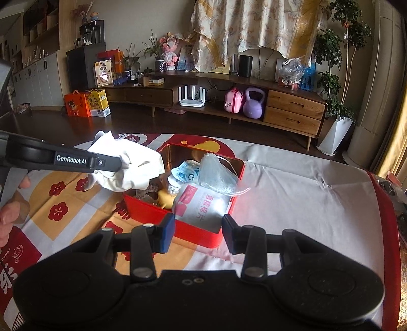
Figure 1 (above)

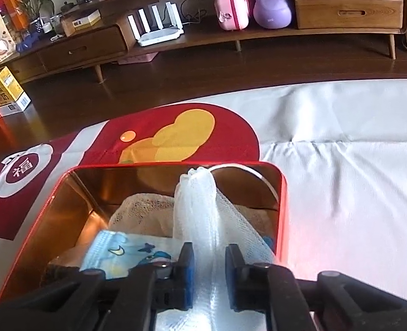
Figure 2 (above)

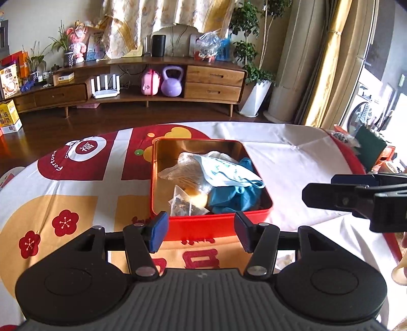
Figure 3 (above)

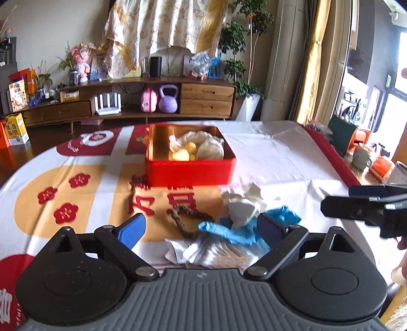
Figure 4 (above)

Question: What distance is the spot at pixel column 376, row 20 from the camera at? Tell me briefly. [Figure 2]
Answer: The depth is 3.7 ft.

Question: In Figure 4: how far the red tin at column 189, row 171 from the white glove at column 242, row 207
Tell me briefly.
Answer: I'd say 0.4 ft.

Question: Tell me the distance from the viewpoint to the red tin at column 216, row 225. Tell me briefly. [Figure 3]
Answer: The camera is 0.8 ft from the red tin at column 216, row 225.

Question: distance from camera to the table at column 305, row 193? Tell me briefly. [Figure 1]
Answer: Somewhere near 1.3 ft.

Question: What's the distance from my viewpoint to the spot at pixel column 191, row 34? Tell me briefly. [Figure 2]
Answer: Somewhere near 4.9 ft.

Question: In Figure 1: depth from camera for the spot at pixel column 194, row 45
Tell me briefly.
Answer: Somewhere near 4.8 ft.

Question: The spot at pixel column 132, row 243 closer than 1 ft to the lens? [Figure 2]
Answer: yes

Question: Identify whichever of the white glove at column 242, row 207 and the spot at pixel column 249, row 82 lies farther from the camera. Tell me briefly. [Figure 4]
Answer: The spot at pixel column 249, row 82 is more distant.

